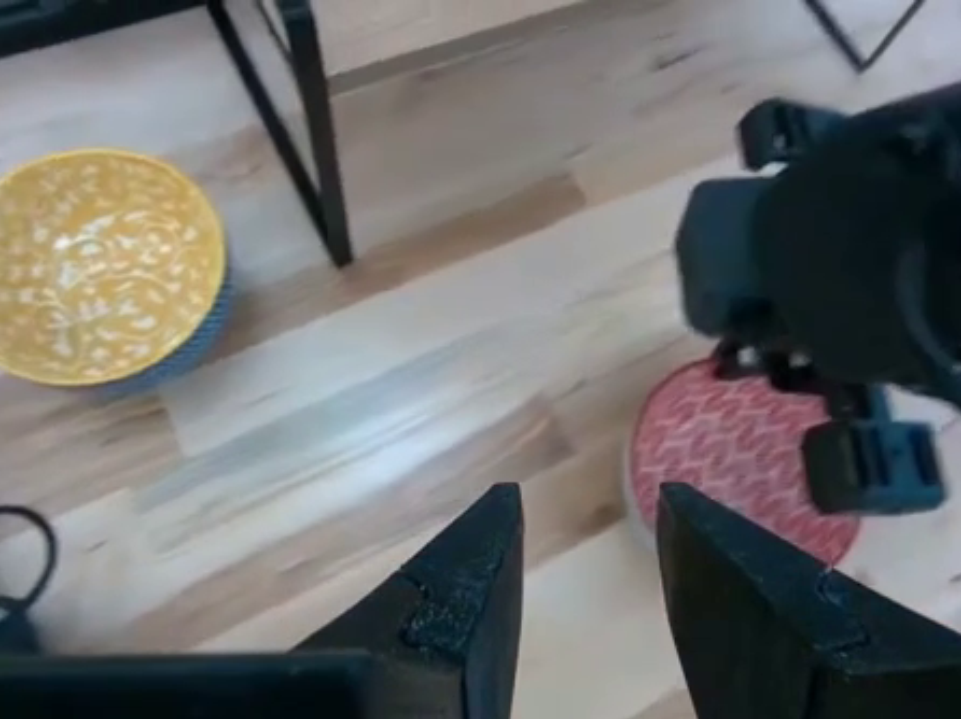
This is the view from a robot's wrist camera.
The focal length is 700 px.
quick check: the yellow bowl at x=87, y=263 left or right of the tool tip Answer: left
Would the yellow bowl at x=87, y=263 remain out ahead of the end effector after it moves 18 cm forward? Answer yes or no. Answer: yes
